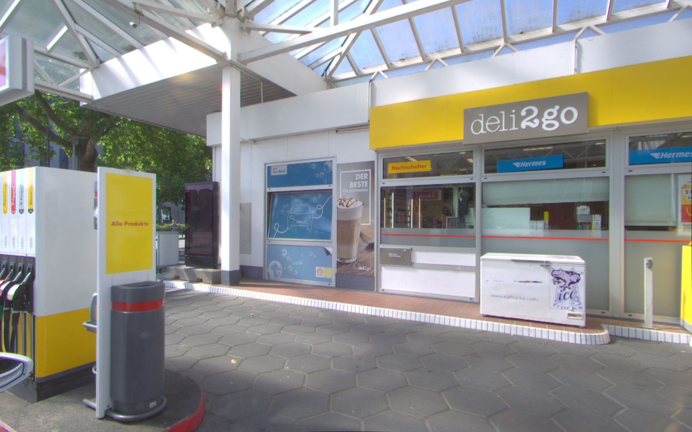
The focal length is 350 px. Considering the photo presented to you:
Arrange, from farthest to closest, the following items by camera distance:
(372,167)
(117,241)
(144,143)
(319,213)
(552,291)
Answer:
(144,143) > (319,213) > (372,167) > (552,291) > (117,241)

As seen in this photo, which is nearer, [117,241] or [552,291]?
[117,241]

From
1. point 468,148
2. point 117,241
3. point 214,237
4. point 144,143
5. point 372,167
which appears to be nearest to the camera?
point 117,241

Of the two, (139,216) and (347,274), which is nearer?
(139,216)

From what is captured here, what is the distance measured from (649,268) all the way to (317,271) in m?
5.77

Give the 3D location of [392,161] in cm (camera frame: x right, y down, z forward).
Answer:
(106, -136, 817)

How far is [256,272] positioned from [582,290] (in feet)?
22.2

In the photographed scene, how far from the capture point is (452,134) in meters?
6.27

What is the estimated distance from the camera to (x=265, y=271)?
343 inches

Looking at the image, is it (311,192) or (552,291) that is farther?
(311,192)

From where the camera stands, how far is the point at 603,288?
549cm

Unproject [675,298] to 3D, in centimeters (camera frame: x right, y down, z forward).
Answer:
(474, 105, 510)

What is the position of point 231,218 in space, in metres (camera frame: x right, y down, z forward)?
(-2.59, -0.09, 8.01)

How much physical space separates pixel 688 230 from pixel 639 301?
118 cm

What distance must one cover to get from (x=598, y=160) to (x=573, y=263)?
4153mm

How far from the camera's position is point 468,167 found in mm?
9114

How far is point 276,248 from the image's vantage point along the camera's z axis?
8582 mm

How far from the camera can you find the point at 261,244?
28.9ft

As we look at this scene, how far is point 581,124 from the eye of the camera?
5319mm

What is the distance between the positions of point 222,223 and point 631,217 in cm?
865

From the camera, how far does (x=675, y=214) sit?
514 centimetres

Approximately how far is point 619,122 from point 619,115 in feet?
0.33

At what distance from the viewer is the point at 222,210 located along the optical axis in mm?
8075
